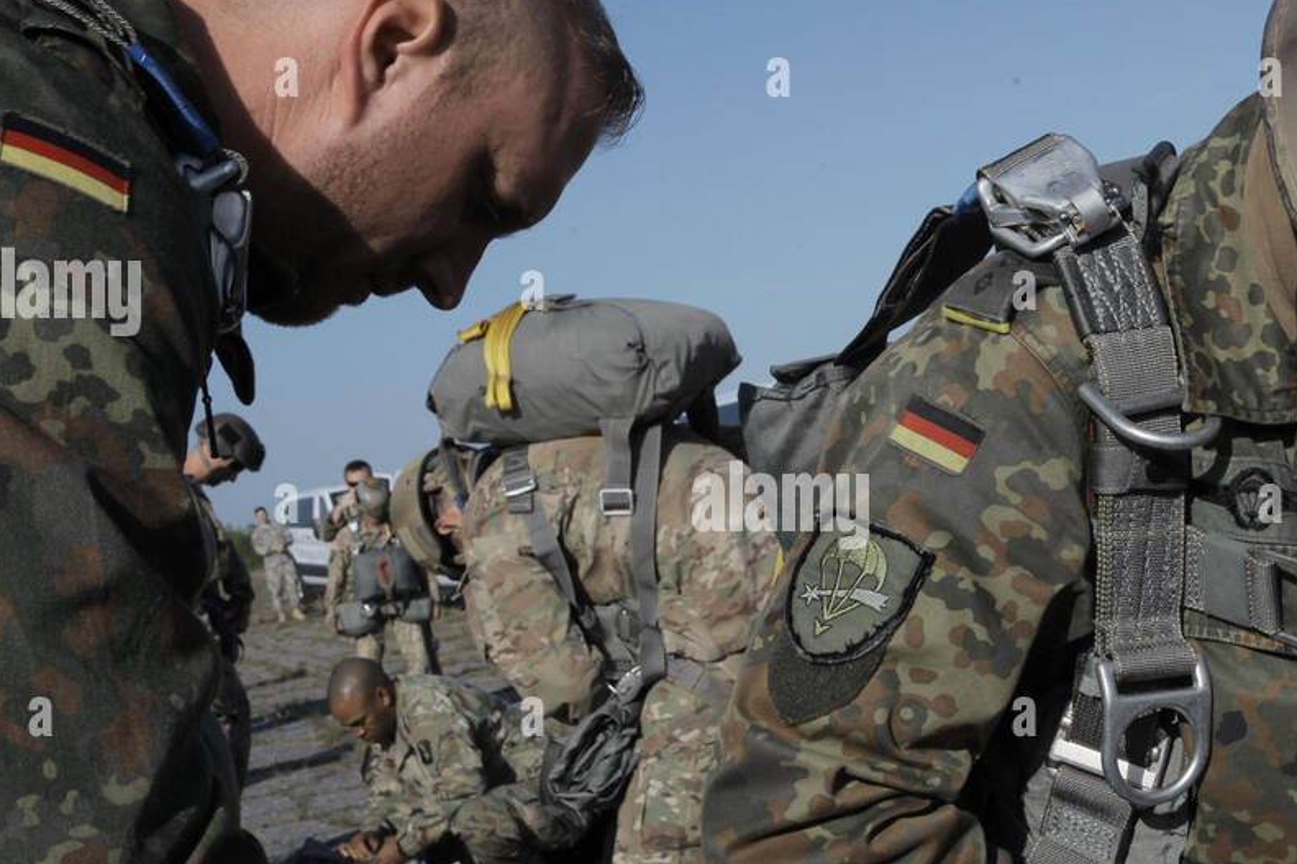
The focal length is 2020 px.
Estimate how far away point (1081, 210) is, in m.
1.09
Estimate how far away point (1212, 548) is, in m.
1.09
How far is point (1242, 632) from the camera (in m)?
1.09
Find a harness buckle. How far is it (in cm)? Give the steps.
Pixel: (1045, 197)
Endpoints: (974, 197), (1120, 195)
Span in pixels = √((1120 - 974)² + (197 - 195)²) = 146 px
True span ≈ 7.9 cm
Distance = focal length × true span / span in pixels = 2020 × 7.9 / 146 = 109.3 cm
